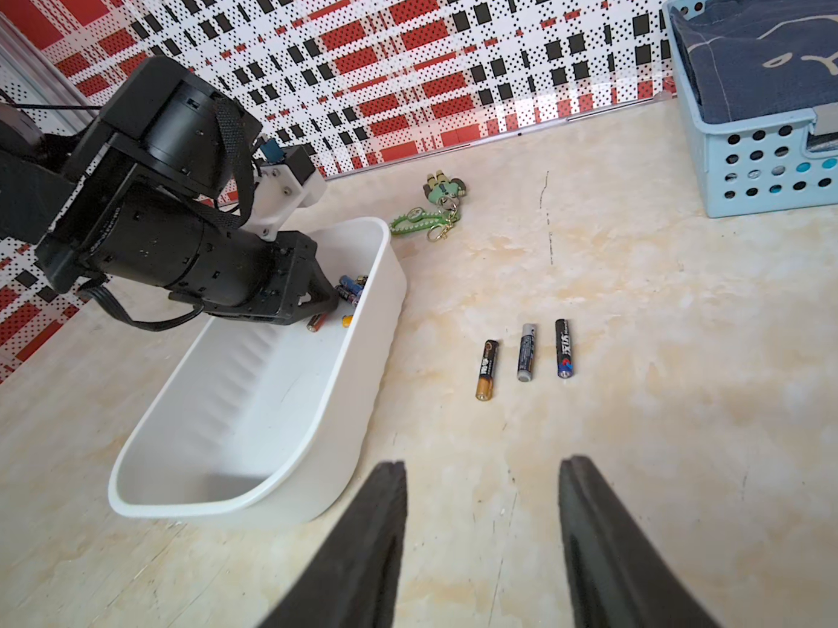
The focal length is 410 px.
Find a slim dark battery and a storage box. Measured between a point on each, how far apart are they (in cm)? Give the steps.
Slim dark battery: pixel (560, 324), depth ≈ 30.1 cm
Storage box: pixel (757, 166), depth ≈ 29.1 cm
Offset across the image ≈ 17.6 cm
Depth offset = 30.1 - 29.1 = 1.0 cm
Total distance = sqrt(offset across the image^2 + depth offset^2) = sqrt(17.6^2 + 1.0^2) = 17.6 cm
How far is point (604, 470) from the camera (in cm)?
23.1
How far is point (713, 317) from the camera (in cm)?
27.4
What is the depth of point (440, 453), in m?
0.27
